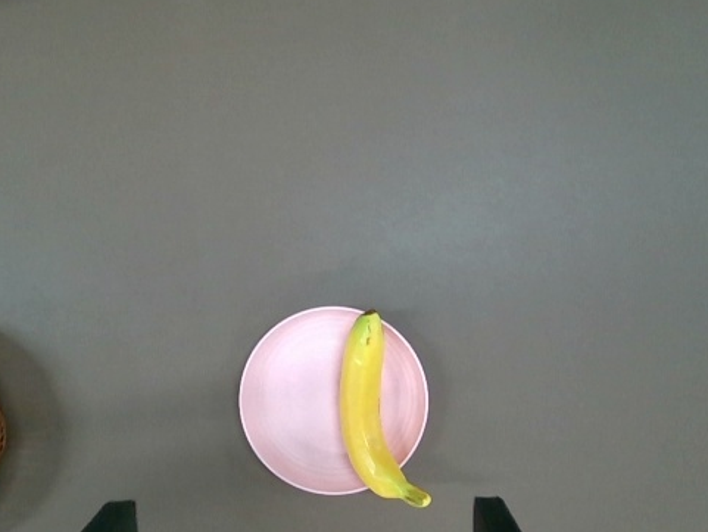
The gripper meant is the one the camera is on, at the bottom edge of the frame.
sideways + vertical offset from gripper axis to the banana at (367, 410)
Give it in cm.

3.8 to the right, then 9.7 down

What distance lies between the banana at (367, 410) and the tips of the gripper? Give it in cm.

41.5

